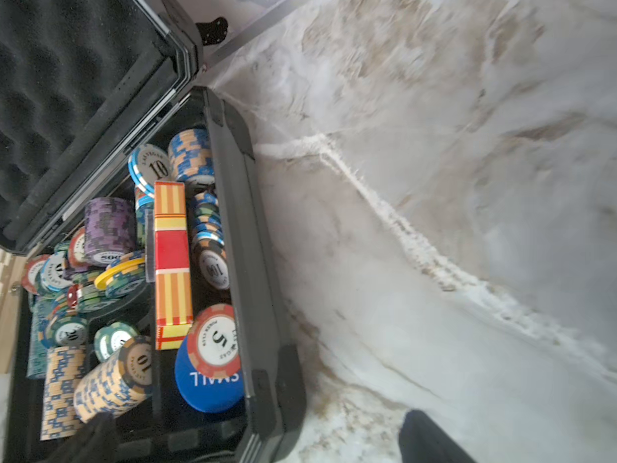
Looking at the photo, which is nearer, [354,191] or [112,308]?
[354,191]

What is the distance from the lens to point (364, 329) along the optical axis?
0.178m

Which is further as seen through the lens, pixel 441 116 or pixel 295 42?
pixel 295 42

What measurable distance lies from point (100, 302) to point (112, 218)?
71 millimetres

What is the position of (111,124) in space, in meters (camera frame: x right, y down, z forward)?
(-0.161, -0.081, 0.252)

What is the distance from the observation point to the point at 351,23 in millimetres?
228

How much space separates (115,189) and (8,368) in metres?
0.386

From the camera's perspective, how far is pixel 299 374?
183mm

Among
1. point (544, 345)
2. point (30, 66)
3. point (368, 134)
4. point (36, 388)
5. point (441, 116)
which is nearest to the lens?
point (544, 345)

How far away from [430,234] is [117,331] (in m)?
0.244

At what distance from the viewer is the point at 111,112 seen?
0.796 feet

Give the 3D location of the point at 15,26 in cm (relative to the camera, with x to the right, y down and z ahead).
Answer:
(-20.6, -13.5, 21.0)

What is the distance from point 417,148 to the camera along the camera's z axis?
0.605ft

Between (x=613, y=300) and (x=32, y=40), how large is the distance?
35.0 centimetres

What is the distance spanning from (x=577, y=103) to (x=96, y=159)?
12.33 inches

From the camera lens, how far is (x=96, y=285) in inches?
9.50

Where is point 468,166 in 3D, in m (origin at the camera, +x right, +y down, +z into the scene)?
(0.073, -0.028, 0.170)

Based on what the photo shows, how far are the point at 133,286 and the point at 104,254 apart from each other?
33 mm

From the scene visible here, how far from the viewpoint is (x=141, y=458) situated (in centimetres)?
18.2

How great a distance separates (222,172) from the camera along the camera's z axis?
0.628 feet

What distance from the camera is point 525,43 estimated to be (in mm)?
169

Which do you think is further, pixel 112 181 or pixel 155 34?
pixel 112 181

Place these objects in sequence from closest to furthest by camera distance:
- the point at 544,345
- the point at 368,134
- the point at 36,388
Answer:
the point at 544,345, the point at 368,134, the point at 36,388
